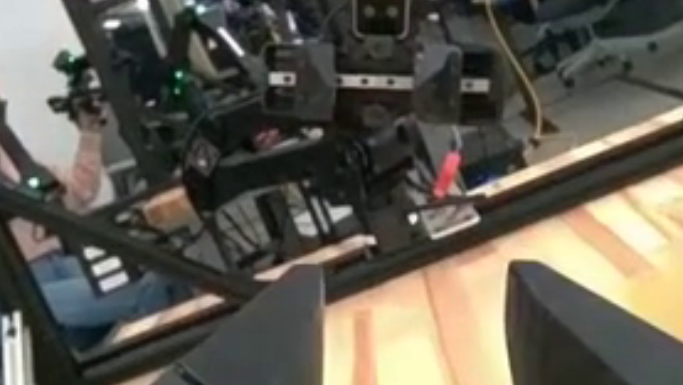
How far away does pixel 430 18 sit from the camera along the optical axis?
64.9cm

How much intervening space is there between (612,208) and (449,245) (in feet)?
0.501

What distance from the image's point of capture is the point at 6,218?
2.534ft

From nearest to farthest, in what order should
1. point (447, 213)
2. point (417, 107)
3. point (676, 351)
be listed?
1. point (676, 351)
2. point (417, 107)
3. point (447, 213)

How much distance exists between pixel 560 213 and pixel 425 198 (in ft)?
0.425

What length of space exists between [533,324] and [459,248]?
0.672 meters

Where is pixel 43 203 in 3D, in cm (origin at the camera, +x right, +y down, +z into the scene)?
(-28.2, 1.0, 76.8)

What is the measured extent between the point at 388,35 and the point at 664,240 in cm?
26.7

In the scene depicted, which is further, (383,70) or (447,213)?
(447,213)

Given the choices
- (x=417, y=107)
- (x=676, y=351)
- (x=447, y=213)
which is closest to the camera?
(x=676, y=351)

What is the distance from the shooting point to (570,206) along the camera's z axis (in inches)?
29.90

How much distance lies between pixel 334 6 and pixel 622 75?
4.312m

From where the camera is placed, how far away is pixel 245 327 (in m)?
0.087

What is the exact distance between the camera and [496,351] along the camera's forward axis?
0.559 metres

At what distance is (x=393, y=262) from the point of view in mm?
773

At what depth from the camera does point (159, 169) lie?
2113mm

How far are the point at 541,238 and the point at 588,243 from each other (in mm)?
59

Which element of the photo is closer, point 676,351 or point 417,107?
point 676,351

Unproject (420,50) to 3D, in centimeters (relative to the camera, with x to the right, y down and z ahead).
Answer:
(6.2, -11.2, 63.2)

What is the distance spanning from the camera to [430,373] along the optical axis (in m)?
0.572

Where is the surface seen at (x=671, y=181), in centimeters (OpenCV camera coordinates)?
(30.0, -1.0, 72.6)

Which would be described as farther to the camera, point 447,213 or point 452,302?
point 447,213

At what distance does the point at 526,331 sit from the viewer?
0.106m
